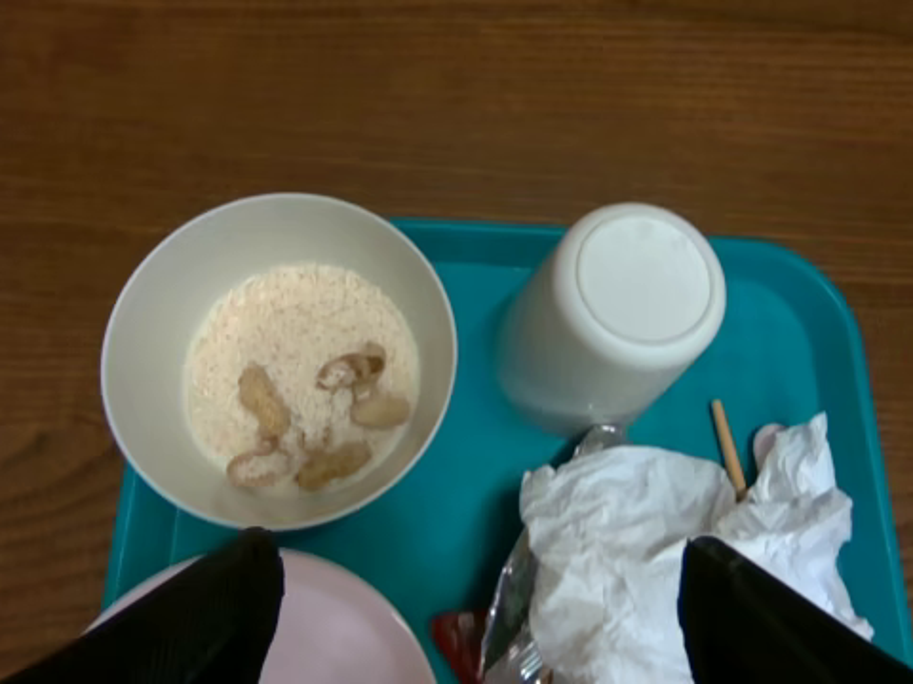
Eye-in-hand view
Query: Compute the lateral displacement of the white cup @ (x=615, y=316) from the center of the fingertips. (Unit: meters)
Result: Around 0.041 m to the right.
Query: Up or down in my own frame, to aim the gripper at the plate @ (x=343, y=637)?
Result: Move down.
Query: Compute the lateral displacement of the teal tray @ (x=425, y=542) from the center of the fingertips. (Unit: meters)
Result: Around 0.022 m to the left.
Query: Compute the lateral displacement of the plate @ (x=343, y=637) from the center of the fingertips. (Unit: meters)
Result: Around 0.048 m to the left.
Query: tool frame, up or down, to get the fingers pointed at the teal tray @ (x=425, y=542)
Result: Shift down.
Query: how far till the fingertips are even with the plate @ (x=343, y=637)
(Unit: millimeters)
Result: Around 76 mm forward.
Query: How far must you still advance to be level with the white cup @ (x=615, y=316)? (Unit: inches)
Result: Around 4.1 in to go.
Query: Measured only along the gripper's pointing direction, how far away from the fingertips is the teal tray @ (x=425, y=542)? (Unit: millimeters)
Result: I'd say 114 mm.
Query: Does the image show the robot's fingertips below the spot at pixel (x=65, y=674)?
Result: No.
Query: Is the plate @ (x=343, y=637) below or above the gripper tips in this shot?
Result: The plate @ (x=343, y=637) appears below the gripper tips in the shot.
